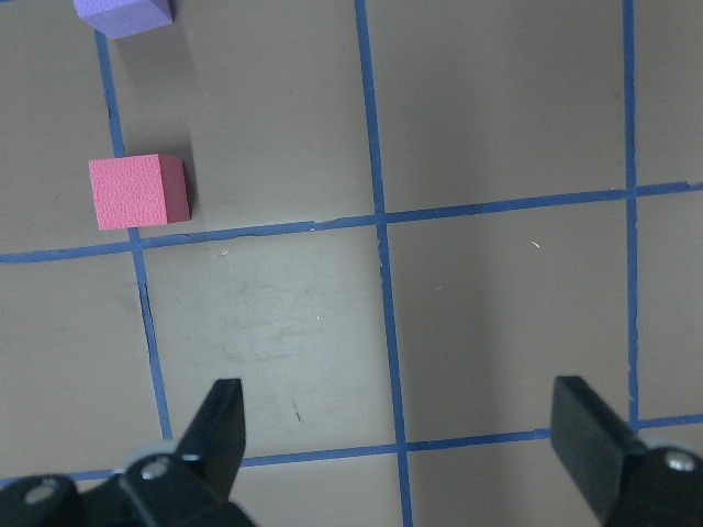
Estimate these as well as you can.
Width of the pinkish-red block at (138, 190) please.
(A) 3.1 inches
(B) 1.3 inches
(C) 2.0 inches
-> (A) 3.1 inches
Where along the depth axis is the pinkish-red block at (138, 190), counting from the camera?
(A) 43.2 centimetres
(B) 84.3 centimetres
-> (A) 43.2 centimetres
